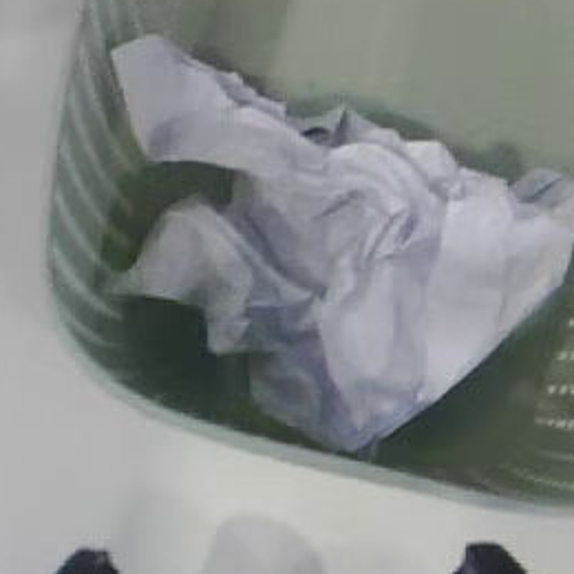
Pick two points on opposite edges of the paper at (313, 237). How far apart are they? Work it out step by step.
Physical size ≈ 8.2 cm
Edges: (257, 402), (356, 114)
Apparent size = √((356 - 257)² + (402 - 114)²) = 305 px
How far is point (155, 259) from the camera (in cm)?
27.4
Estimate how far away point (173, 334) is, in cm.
29.7
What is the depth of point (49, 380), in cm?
30.1
